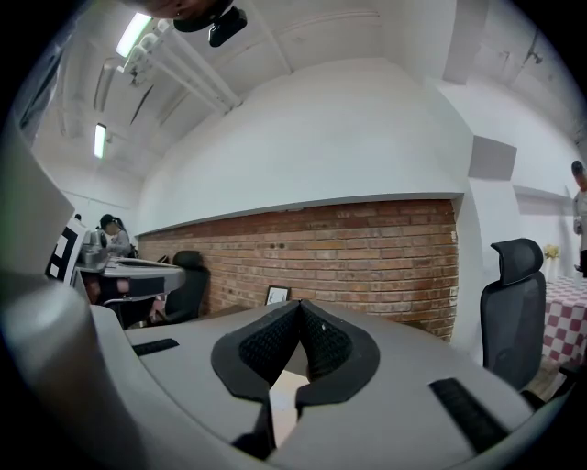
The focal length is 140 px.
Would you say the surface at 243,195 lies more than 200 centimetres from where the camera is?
nope
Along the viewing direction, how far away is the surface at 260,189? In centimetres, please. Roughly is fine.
83 centimetres
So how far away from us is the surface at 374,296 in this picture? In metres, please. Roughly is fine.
0.65 metres
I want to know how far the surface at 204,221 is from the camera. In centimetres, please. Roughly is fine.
112 centimetres
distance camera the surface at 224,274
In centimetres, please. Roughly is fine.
102 centimetres
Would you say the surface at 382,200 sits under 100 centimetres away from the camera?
yep
